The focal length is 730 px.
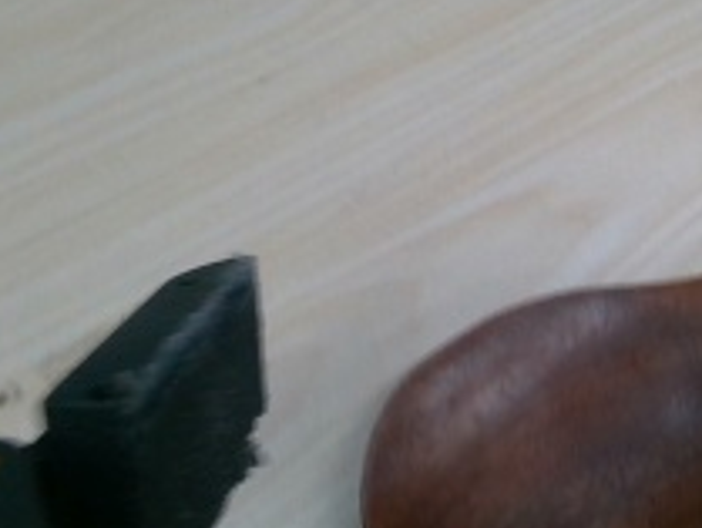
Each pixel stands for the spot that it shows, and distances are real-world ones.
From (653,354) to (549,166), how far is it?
2.87 inches

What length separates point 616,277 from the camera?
0.185 m

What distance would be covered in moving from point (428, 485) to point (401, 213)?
0.083 metres

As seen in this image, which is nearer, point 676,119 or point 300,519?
point 300,519

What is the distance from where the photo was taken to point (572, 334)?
160 millimetres

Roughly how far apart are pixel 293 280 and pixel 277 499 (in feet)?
0.188

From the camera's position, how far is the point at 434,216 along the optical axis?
0.203 m

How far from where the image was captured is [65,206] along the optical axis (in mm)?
223

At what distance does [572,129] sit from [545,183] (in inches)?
0.90

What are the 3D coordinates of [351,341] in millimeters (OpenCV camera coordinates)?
(1, 19, 186)

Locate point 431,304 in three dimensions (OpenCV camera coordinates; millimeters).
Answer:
(21, 10, 189)

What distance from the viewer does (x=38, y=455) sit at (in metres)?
0.072

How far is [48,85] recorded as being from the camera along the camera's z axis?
0.253m

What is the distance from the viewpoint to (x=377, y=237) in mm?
202

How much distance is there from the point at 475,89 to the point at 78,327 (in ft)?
0.437

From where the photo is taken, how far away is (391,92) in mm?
232

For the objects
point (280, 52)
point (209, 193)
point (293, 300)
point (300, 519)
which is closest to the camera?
point (300, 519)

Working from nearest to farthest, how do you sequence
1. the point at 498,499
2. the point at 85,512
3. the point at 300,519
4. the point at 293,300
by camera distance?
the point at 85,512
the point at 498,499
the point at 300,519
the point at 293,300

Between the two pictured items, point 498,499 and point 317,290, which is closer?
point 498,499

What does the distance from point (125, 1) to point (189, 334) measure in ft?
0.741

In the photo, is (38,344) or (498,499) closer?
(498,499)

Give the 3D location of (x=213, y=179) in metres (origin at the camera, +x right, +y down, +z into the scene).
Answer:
(-0.039, -0.025, 0.221)

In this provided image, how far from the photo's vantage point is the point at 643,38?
0.231 metres
